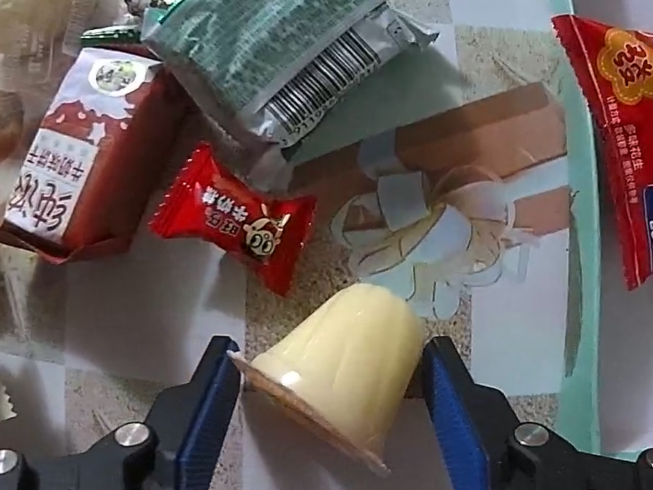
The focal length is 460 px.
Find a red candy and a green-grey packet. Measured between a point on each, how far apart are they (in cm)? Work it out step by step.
Red candy: at (237, 214), depth ~ 12.2 cm
Green-grey packet: at (288, 36), depth ~ 11.6 cm
Offset in the image plane ~ 5.0 cm
Depth offset = 12.2 - 11.6 = 0.6 cm
Total distance = sqrt(offset in the image plane**2 + depth offset**2) = sqrt(5.0**2 + 0.6**2) = 5.0 cm
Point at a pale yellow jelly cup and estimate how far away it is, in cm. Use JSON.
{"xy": [340, 372], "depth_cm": 9.6}
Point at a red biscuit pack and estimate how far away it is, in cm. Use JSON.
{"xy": [80, 163], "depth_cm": 12.2}
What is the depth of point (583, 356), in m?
0.099
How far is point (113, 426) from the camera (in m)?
0.131
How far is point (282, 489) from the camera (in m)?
0.122
